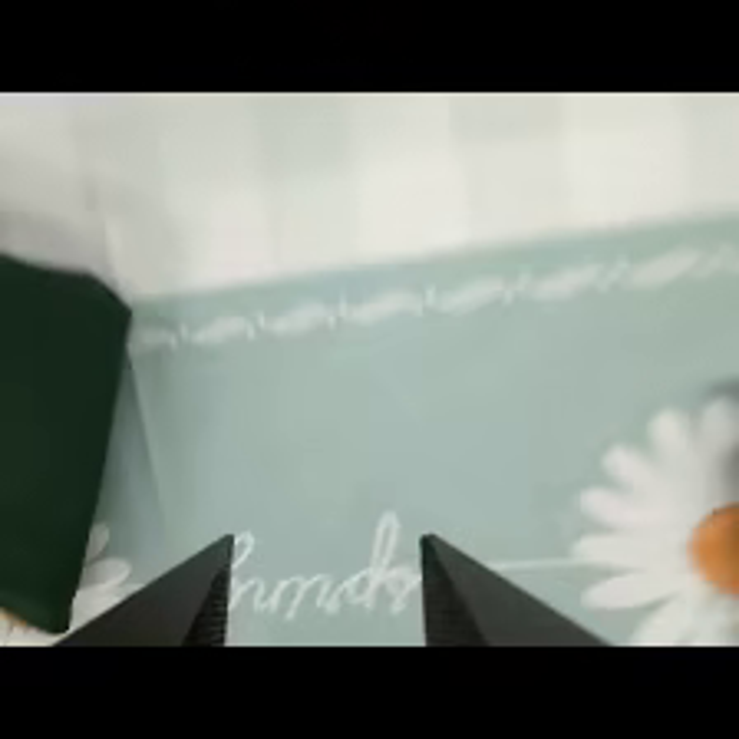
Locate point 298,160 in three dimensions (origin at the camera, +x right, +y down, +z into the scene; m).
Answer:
(-0.009, -0.103, 0.309)

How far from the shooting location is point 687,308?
0.285 meters

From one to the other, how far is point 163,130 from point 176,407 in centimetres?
11.9

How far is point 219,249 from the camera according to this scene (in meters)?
0.323

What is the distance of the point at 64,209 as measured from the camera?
1.100 feet

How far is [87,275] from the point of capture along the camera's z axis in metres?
0.338

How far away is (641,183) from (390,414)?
0.130 m

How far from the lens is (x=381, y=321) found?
313 millimetres

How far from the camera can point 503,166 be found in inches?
11.56

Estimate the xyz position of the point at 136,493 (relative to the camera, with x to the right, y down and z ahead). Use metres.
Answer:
(-0.086, 0.039, 0.353)

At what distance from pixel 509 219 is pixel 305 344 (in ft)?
0.317

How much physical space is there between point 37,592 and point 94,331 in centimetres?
12.4

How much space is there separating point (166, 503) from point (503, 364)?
0.539 ft

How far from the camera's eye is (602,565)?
31.1 centimetres

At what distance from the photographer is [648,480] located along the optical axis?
299 millimetres

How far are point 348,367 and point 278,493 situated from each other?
0.066 m

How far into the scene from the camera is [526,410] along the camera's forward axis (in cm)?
30.5

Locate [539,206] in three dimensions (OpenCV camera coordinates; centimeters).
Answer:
(8.4, -7.9, 29.3)
